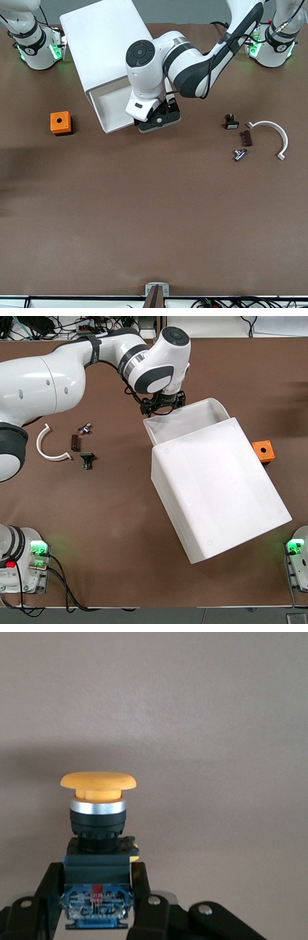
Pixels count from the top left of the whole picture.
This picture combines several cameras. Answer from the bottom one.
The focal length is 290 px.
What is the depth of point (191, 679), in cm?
23.6
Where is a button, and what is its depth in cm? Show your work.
Position in the image: (98, 783)
Edge pixels: (63, 786), (135, 786)
Apparent size = 135 − 63 = 72 px
True size ≈ 3.9 cm
Distance = focal length × true size / apparent size = 290 × 3.9 / 72 = 15.7 cm
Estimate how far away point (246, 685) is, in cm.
24.1
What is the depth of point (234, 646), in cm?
23.6
